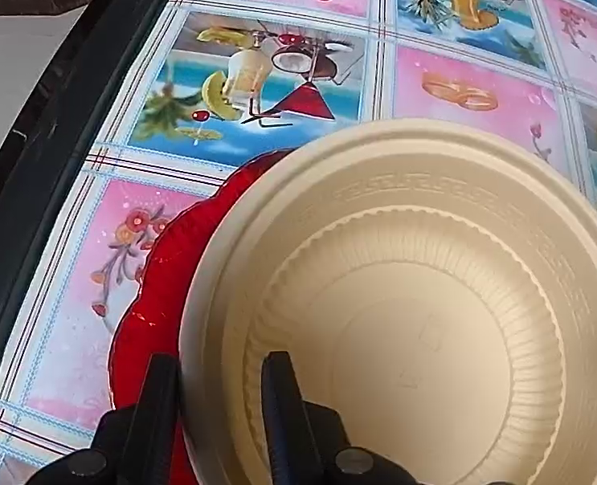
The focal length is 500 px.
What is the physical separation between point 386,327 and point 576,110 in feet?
0.88

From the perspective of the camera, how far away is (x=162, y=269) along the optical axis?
181 mm

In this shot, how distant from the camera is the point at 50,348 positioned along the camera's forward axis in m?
0.20

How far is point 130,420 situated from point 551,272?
142mm

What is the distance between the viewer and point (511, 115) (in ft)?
1.00

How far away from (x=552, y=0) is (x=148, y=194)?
411 millimetres

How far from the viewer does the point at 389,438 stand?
5.92 inches

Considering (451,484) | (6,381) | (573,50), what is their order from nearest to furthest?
(451,484) < (6,381) < (573,50)

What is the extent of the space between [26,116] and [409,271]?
0.25m

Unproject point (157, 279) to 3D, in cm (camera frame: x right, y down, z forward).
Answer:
(-5.3, 1.4, 17.9)

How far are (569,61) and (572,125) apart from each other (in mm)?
80

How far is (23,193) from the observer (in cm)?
23.6

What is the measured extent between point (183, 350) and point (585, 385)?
0.13 m

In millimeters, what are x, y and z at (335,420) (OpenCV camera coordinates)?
(8, 36, 96)

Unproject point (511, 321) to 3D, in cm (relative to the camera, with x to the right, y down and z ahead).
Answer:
(7.7, 2.8, 16.4)

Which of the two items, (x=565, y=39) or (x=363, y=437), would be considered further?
(x=565, y=39)

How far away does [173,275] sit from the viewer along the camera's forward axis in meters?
0.18

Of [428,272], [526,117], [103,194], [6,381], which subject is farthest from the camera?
[526,117]

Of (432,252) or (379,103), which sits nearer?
(432,252)

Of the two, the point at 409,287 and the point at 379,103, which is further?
the point at 379,103

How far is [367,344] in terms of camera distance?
0.16 meters

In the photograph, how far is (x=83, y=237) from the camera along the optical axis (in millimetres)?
230

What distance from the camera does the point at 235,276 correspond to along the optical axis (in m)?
0.13
